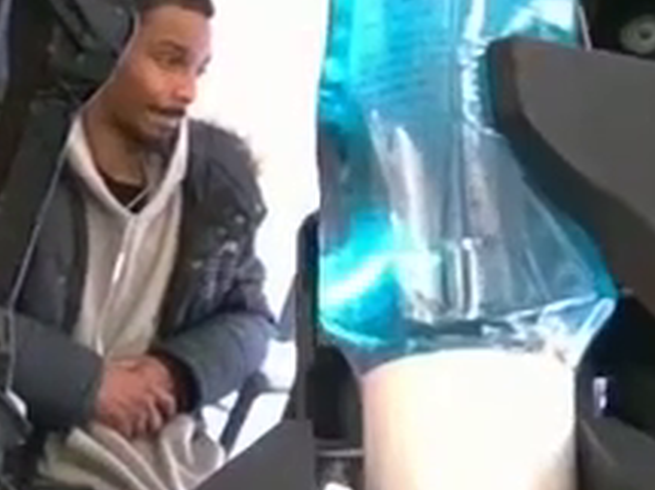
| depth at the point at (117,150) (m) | 1.45 |
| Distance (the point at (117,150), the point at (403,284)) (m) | 1.39 |
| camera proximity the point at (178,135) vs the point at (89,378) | point at (89,378) |
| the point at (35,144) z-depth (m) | 0.65 |
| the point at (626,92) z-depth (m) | 0.11 |
